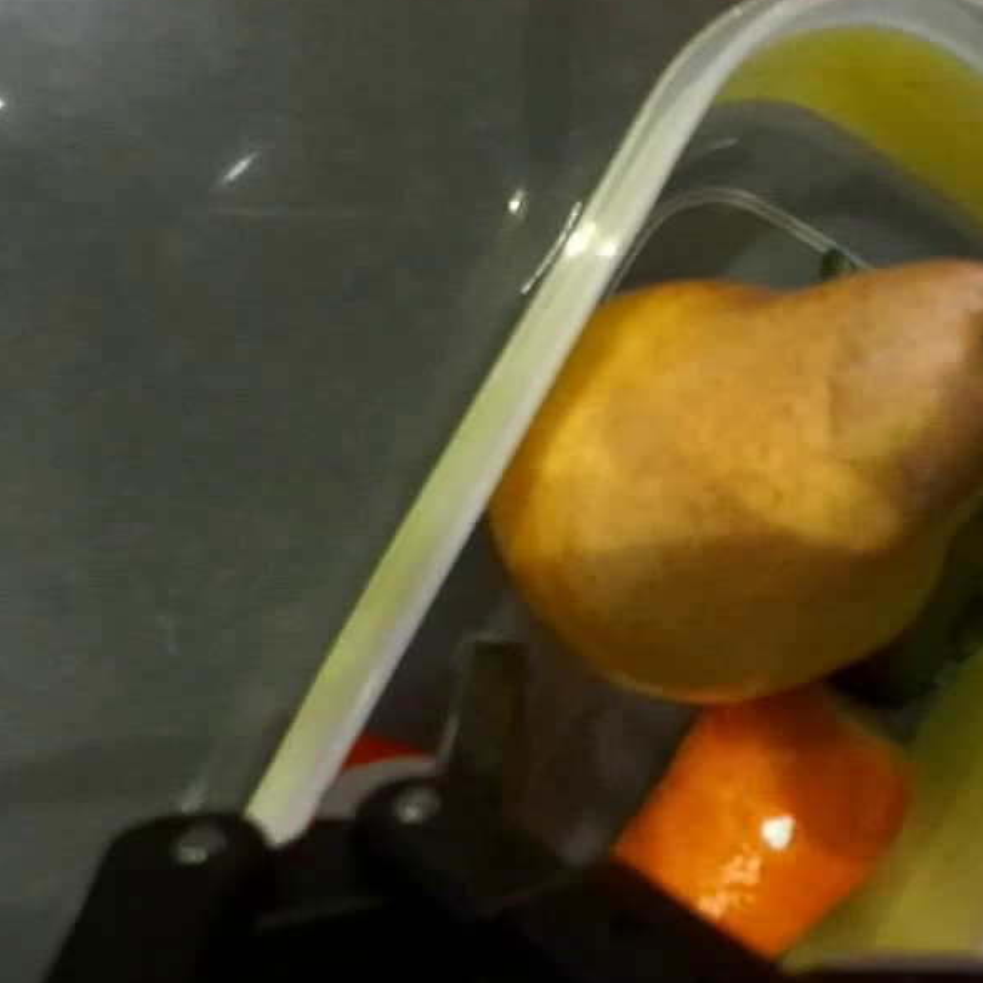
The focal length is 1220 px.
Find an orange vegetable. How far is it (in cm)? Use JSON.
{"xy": [765, 826], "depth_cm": 19.7}
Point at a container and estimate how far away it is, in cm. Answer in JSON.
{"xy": [973, 147], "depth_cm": 19.1}
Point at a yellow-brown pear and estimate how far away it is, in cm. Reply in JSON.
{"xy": [773, 439], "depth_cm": 15.9}
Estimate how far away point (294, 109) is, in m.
0.20
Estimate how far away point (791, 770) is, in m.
0.20
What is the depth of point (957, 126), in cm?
18.7
